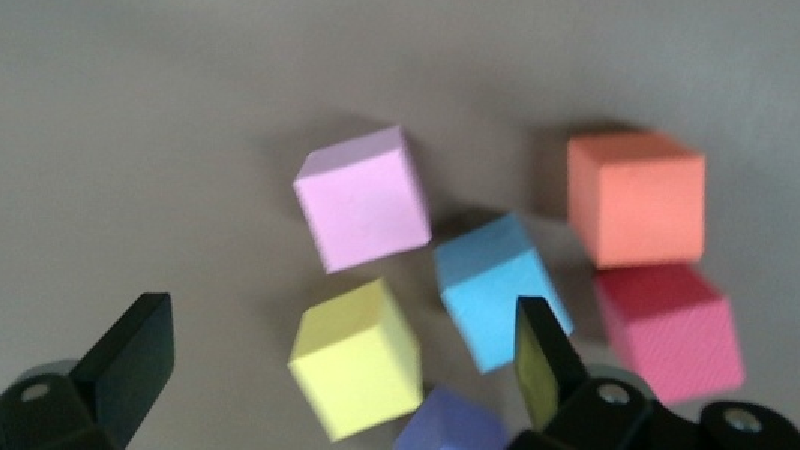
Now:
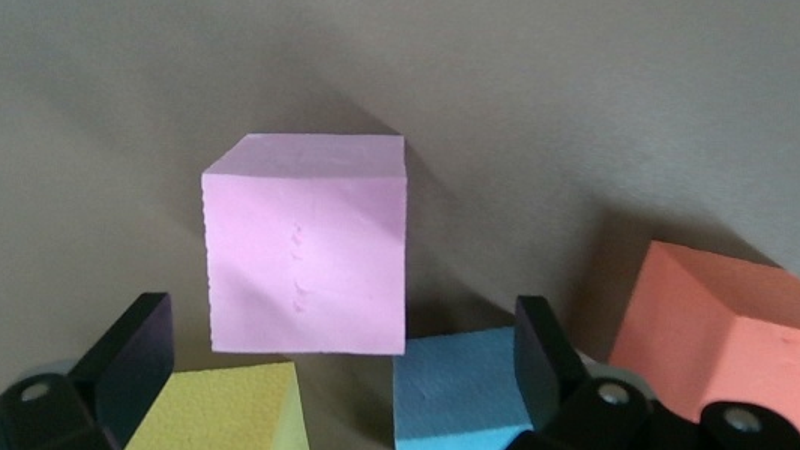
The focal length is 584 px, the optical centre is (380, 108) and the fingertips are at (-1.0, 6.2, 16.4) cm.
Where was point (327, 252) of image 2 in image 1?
[370, 201]
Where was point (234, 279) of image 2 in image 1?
[326, 232]
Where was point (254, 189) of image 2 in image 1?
[322, 182]
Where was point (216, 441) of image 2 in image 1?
[347, 328]
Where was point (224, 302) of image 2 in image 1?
[325, 245]
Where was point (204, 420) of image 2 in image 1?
[337, 322]
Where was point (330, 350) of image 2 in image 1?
[389, 252]
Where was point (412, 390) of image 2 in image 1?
[448, 267]
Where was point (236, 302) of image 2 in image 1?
[330, 243]
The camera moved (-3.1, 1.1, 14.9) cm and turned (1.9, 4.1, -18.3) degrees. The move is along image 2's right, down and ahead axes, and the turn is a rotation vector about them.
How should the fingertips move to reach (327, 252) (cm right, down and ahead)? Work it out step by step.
In image 1: (370, 201)
Lens distortion: small
With the camera's turn undone = (370, 201) rotated by (-1.9, -4.1, 18.3) degrees = (296, 207)
Disparity in y = 207 - 252 = -45 px
Pixels from centre = 207 - 108 = 99 px
Depth = (focal length * move down - pixels from centre * move ahead) / disparity = (584 * 1.1 - 99 * 14.9) / (-45) = (642.4 - 1475.1) / (-45) = -832.7 / (-45) = 18.5 cm
Right of the camera = (x - centre x) * depth / focal length = (327 - 380) * 18.5 / 584 = -1.7 cm
Down from the camera = (y - centre y) * depth / focal length = (252 - 108) * 18.5 / 584 = 4.6 cm
Offset = (right, down, depth) - fingertips = (-1.7, 4.6, 18.5) - (-1.0, 6.2, 16.4) = (-0.7, -1.6, 2.1) cm
Between the fingers? no
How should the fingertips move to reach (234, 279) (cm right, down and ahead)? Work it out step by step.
In image 1: (326, 232)
Lens distortion: small
With the camera's turn undone = (326, 232) rotated by (-1.9, -4.1, 18.3) degrees = (243, 223)
Disparity in y = 223 - 279 = -56 px
Pixels from centre = 223 - 108 = 115 px
Depth = (focal length * move down - pixels from centre * move ahead) / disparity = (584 * 1.1 - 115 * 14.9) / (-56) = (642.4 - 1713.5) / (-56) = -1071.1 / (-56) = 19.1 cm
Right of the camera = (x - centre x) * depth / focal length = (234 - 380) * 19.1 / 584 = -4.8 cm
Down from the camera = (y - centre y) * depth / focal length = (279 - 108) * 19.1 / 584 = 5.6 cm
Offset = (right, down, depth) - fingertips = (-4.8, 5.6, 19.1) - (-1.0, 6.2, 16.4) = (-3.8, -0.6, 2.7) cm
Between the fingers? no
